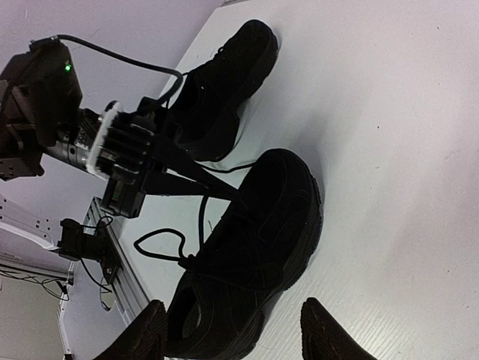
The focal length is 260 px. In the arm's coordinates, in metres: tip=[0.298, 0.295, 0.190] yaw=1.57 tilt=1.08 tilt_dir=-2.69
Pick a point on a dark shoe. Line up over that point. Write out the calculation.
Dark shoe: at (255, 254)
Where the gripper would land: (354, 294)
Error right in the picture ≈ -0.078 m
Error up in the picture ≈ 0.048 m
Picture right, in the arm's axes = (cos(yaw), sin(yaw)) = (cos(1.57), sin(1.57)) = (0.001, 1.000)
Picture up, in the arm's axes = (-sin(yaw), cos(yaw)) = (-1.000, 0.001)
Move = error right * picture right + error up * picture up = -0.078 * (0.001, 1.000) + 0.048 * (-1.000, 0.001) = (-0.048, -0.078) m
Goal = tip + move = (0.298, 0.295) + (-0.048, -0.078) = (0.250, 0.217) m
Length of the move = sqrt((-0.048)^2 + (-0.078)^2) = 0.092 m
Lined up before moving (within 0.02 m)? 0.092 >= 0.02, so no
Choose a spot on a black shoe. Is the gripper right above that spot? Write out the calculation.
Black shoe: at (218, 85)
Where the gripper would land: (354, 294)
Error right in the picture ≈ -0.126 m
Error up in the picture ≈ 0.302 m
Picture right, in the arm's axes = (cos(yaw), sin(yaw)) = (cos(1.57), sin(1.57)) = (0.001, 1.000)
Picture up, in the arm's axes = (-sin(yaw), cos(yaw)) = (-1.000, 0.001)
Move = error right * picture right + error up * picture up = -0.126 * (0.001, 1.000) + 0.302 * (-1.000, 0.001) = (-0.302, -0.126) m
Goal = tip + move = (0.298, 0.295) + (-0.302, -0.126) = (-0.004, 0.169) m
Length of the move = sqrt((-0.302)^2 + (-0.126)^2) = 0.327 m
Lined up (within 0.02 m)? 0.327 >= 0.02, so no
